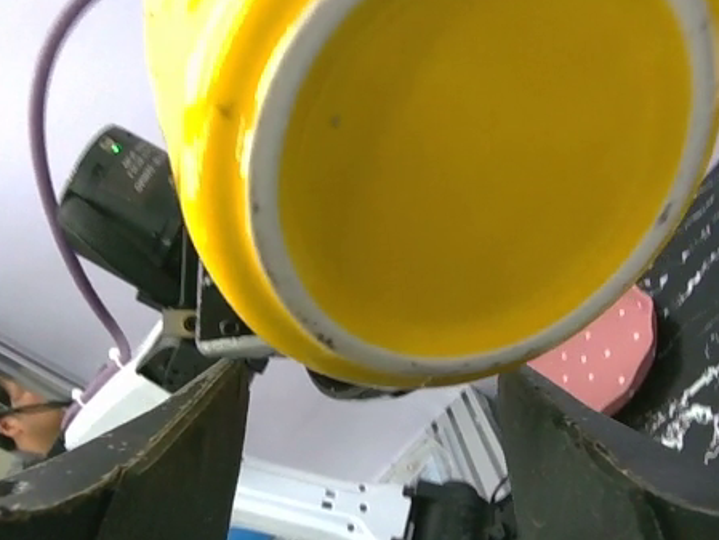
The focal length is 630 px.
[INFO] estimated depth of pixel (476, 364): 10.6cm
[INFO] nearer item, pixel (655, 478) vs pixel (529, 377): Pixel (655, 478)
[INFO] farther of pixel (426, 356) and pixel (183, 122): Pixel (426, 356)
